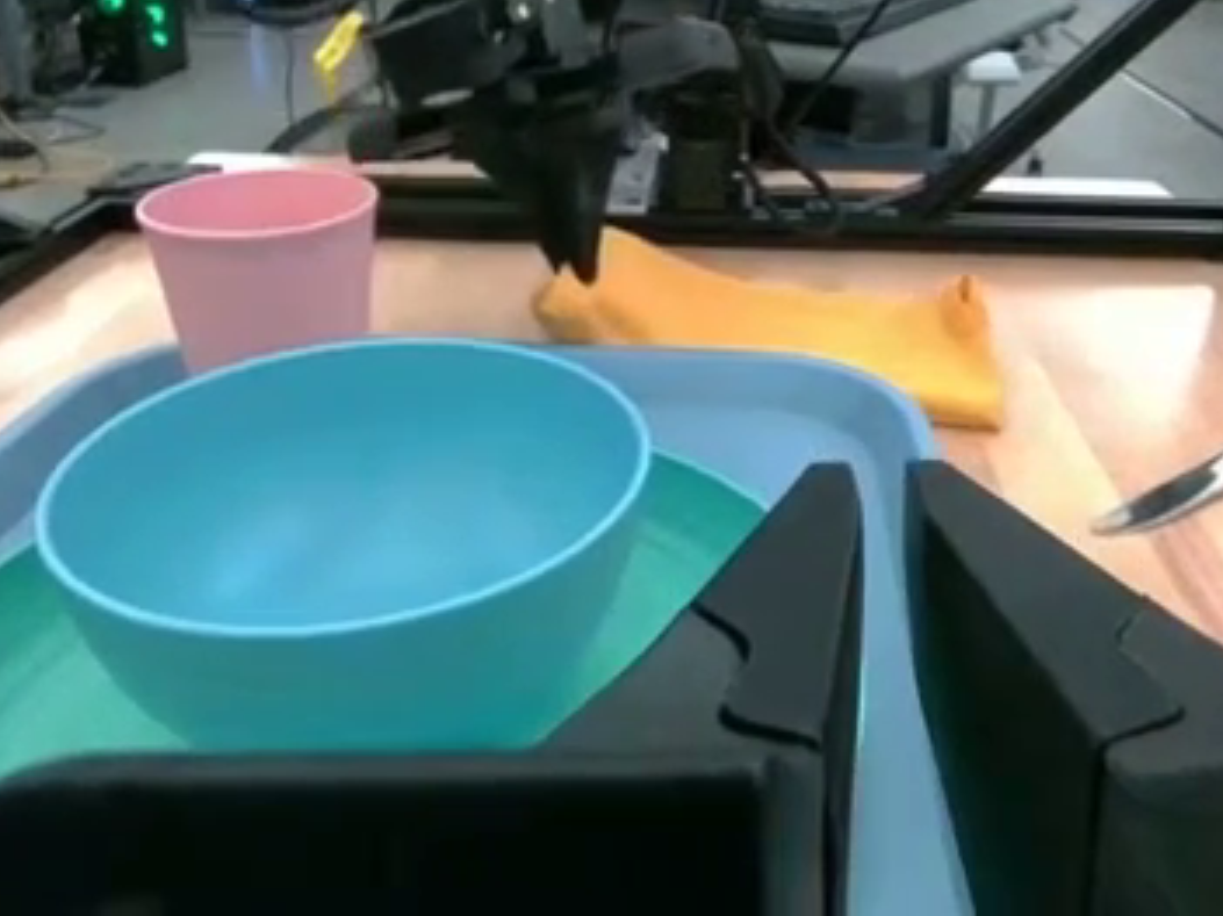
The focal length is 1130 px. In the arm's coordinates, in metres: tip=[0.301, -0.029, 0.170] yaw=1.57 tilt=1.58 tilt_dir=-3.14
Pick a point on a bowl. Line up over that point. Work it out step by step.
Bowl: at (329, 531)
Where the gripper would land: below the picture
Error right in the picture ≈ -0.137 m
Error up in the picture ≈ 0.204 m
Picture right, in the arm's axes = (cos(yaw), sin(yaw)) = (cos(1.57), sin(1.57)) = (0.001, 1.000)
Picture up, in the arm's axes = (-sin(yaw), cos(yaw)) = (-1.000, 0.001)
Move = error right × picture right + error up × picture up = -0.137 × (0.001, 1.000) + 0.204 × (-1.000, 0.001) = (-0.204, -0.137) m
Target = tip + move = (0.301, -0.029) + (-0.204, -0.137) = (0.097, -0.166) m
Length of the move = √((-0.204)² + (-0.137)²) = 0.246 m
Lined up before moving (within 0.02 m)? 0.246 ≥ 0.02, so no
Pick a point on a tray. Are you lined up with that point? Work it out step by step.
Tray: at (757, 412)
Where the gripper would land: below the picture
Error right in the picture ≈ -0.006 m
Error up in the picture ≈ 0.358 m
Picture right, in the arm's axes = (cos(yaw), sin(yaw)) = (cos(1.57), sin(1.57)) = (0.001, 1.000)
Picture up, in the arm's axes = (-sin(yaw), cos(yaw)) = (-1.000, 0.001)
Move = error right × picture right + error up × picture up = -0.006 × (0.001, 1.000) + 0.358 × (-1.000, 0.001) = (-0.358, -0.006) m
Target = tip + move = (0.301, -0.029) + (-0.358, -0.006) = (-0.057, -0.035) m
Length of the move = √((-0.358)² + (-0.006)²) = 0.358 m
Lined up (within 0.02 m)? 0.358 ≥ 0.02, so no
